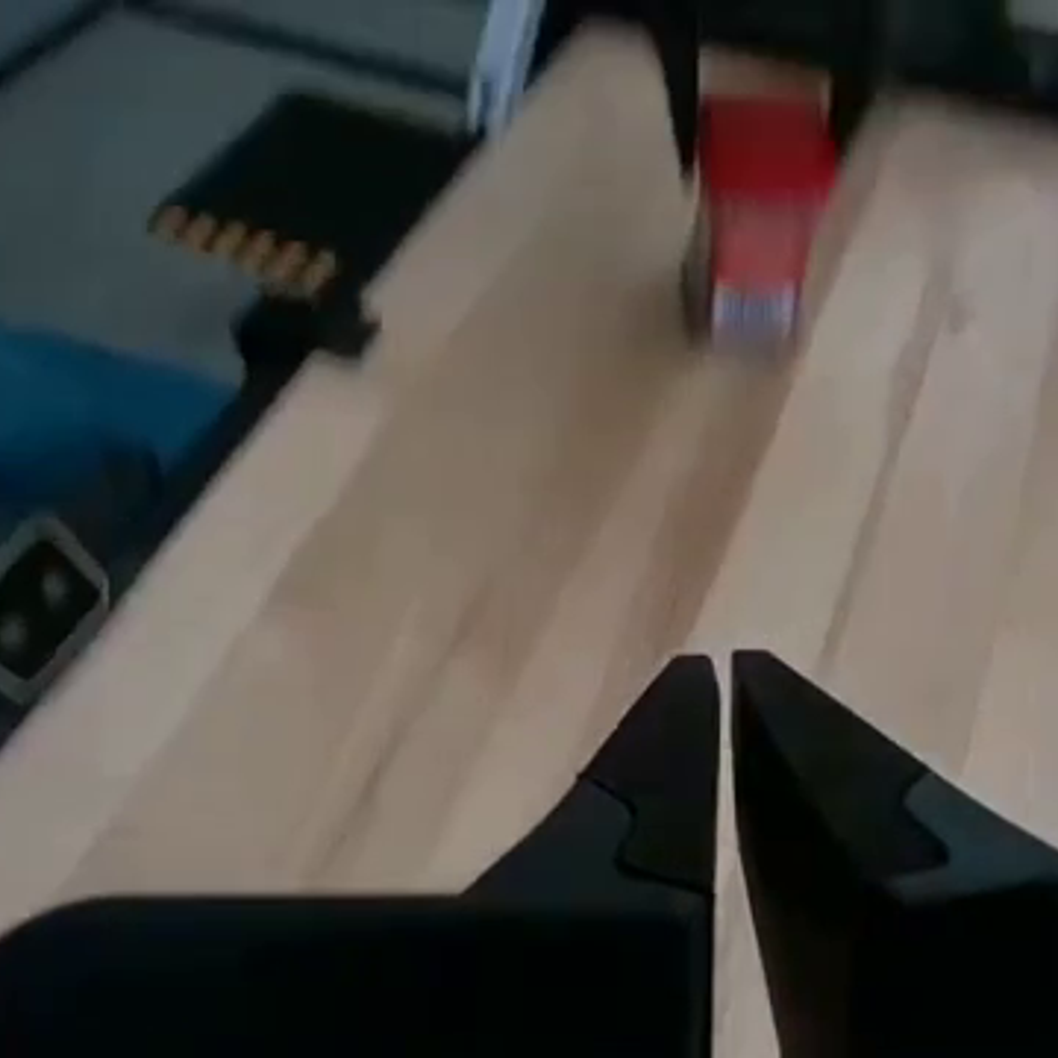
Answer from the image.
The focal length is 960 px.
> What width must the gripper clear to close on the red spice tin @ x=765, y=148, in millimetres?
My estimate is 41 mm.
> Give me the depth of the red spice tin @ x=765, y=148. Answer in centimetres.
The camera is 33.3 cm from the red spice tin @ x=765, y=148.
